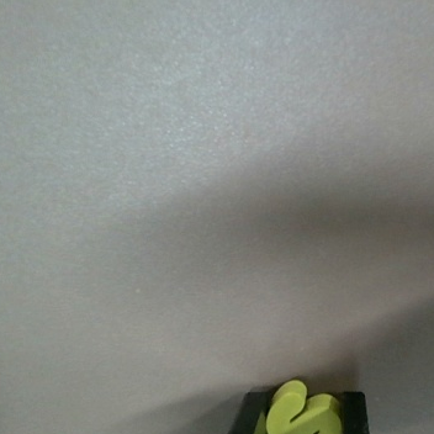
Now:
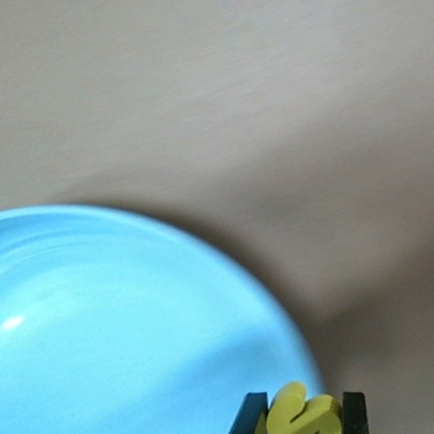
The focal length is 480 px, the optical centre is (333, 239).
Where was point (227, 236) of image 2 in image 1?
out of view
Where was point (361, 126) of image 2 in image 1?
out of view
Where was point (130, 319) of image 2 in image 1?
out of view
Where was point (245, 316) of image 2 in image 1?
out of view
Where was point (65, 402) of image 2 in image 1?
out of view
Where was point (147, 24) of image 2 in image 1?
out of view
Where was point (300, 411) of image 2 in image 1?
moved
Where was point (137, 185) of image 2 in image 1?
out of view
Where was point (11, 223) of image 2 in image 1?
out of view
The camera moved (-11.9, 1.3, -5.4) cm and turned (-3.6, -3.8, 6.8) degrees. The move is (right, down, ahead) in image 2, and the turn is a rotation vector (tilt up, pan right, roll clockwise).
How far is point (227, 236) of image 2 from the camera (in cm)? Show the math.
Same point in image 1: out of view, so can't triangulate
Estimated depth ~ 20.6 cm
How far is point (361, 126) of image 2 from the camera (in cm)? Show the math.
Same point in image 1: out of view, so can't triangulate
Estimated depth ~ 19.6 cm
